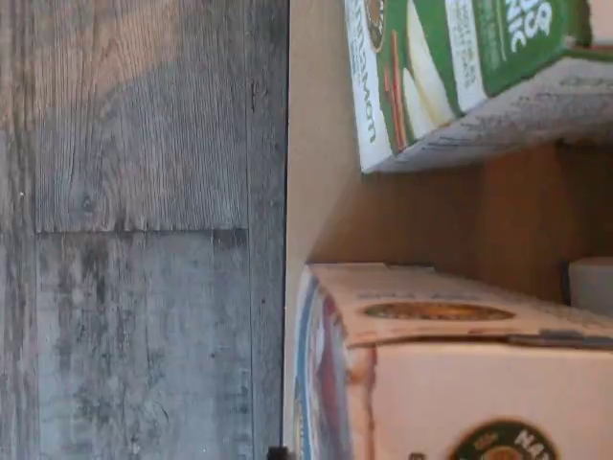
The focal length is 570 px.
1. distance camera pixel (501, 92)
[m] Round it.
0.12m
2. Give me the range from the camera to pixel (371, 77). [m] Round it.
0.23m
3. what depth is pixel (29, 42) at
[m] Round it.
0.37m
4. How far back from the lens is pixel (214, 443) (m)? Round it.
0.37m
